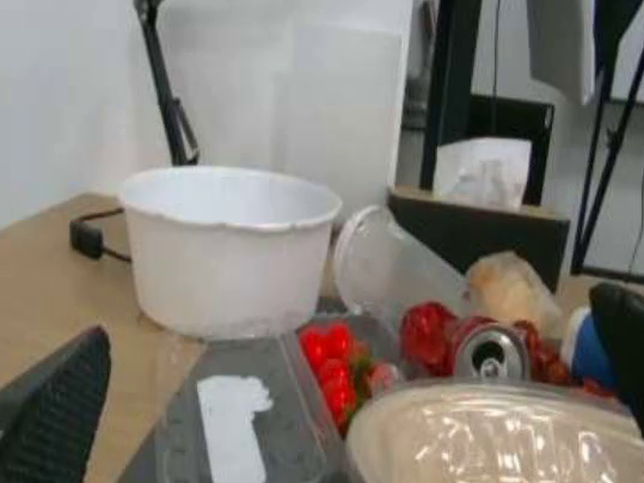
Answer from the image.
(1) Looking at this photo, what's the depth of the point at (421, 274)?
Solution: 21.4in
(2) Looking at this photo, what's the depth of the point at (268, 184)?
Solution: 26.0in
(3) Looking at this photo, what's the depth of the point at (543, 161)?
Solution: 101.8in
(4) Looking at this photo, what's the depth of the point at (572, 34)?
Solution: 48.9in
